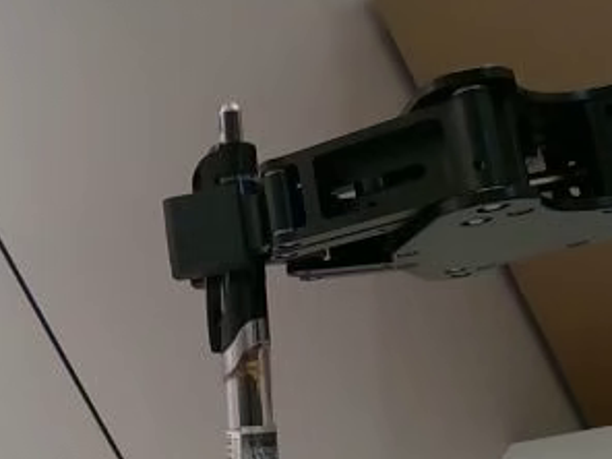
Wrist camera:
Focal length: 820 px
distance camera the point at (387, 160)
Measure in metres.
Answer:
0.159 m
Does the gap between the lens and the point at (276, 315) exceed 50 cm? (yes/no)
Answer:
Yes
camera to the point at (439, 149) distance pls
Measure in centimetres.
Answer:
15.2 cm
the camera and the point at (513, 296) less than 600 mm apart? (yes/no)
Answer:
No
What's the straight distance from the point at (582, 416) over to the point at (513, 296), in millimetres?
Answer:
166 mm
